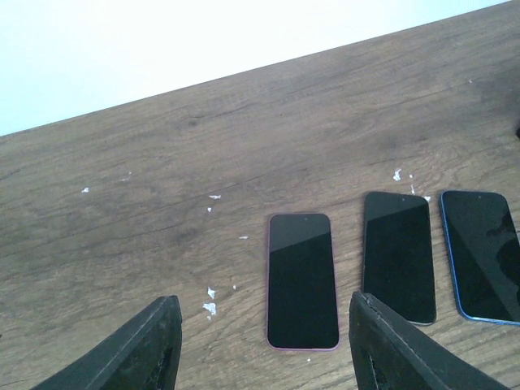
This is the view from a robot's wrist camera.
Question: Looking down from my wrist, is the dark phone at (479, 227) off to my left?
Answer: no

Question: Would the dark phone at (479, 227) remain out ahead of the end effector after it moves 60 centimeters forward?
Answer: no

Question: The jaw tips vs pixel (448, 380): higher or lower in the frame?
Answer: higher

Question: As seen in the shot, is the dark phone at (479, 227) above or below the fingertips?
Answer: above

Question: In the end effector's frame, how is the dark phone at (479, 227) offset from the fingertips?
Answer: right 23.8 centimeters, down 10.5 centimeters and forward 23.0 centimeters

